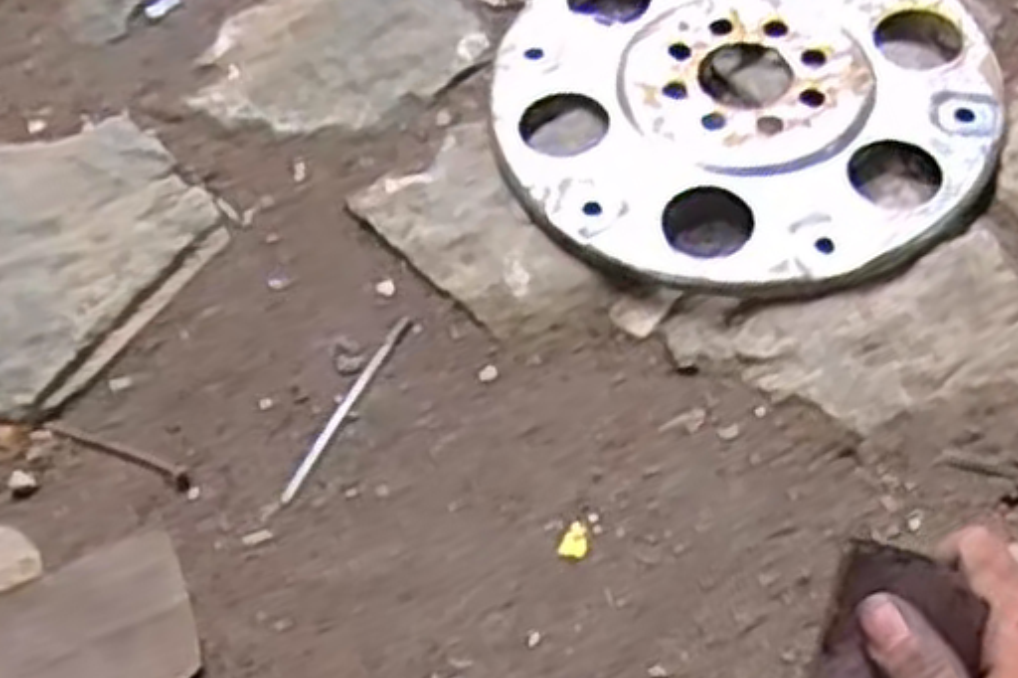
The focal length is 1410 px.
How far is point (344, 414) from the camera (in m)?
0.67
